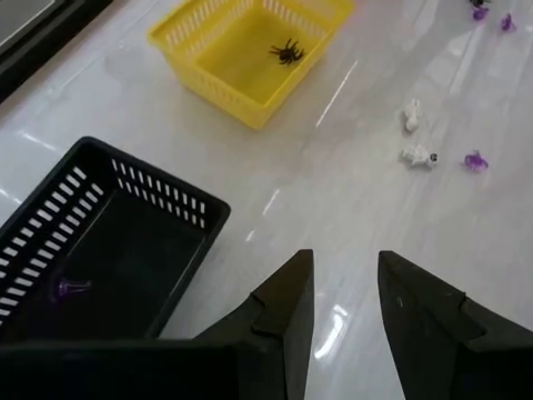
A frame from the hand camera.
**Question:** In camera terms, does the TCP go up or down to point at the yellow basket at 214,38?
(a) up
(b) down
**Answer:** (a) up

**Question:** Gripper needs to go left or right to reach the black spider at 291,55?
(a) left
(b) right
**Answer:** (a) left

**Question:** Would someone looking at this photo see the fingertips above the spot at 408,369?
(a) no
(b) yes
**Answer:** (b) yes

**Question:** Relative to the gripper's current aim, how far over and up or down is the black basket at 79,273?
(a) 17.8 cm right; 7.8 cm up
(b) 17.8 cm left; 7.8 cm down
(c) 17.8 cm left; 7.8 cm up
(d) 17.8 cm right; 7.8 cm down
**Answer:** (b) 17.8 cm left; 7.8 cm down

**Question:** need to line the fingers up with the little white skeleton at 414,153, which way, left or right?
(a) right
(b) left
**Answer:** (a) right

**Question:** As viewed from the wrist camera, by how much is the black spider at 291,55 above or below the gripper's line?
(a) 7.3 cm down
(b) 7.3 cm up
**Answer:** (b) 7.3 cm up

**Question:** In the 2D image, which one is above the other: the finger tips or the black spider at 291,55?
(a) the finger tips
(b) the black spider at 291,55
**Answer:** (b) the black spider at 291,55

